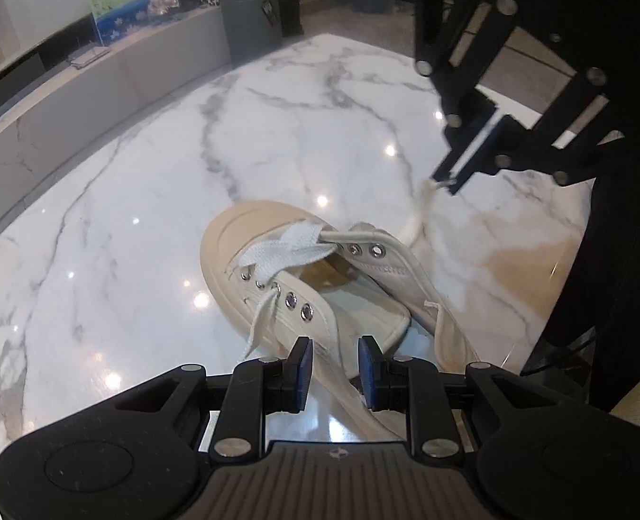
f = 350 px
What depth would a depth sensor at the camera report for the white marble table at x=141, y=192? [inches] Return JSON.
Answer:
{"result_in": 14.7}
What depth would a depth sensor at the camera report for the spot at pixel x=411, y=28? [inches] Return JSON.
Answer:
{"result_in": 64.9}
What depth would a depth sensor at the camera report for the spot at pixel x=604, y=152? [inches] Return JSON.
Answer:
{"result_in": 3.8}
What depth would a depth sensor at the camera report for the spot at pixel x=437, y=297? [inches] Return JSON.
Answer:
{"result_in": 7.6}
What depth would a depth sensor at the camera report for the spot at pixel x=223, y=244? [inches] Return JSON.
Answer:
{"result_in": 9.5}
